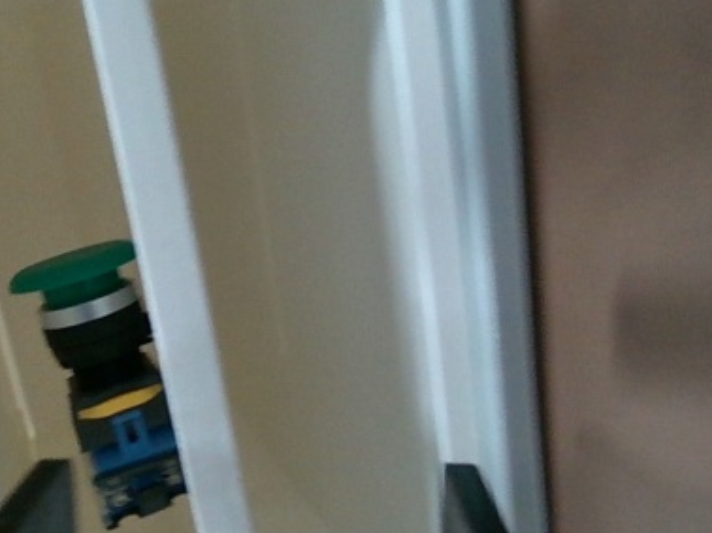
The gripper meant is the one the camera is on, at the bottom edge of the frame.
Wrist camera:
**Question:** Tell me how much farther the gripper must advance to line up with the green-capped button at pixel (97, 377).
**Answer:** Approx. 51 millimeters.

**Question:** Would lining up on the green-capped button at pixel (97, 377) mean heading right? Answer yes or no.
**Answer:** No.

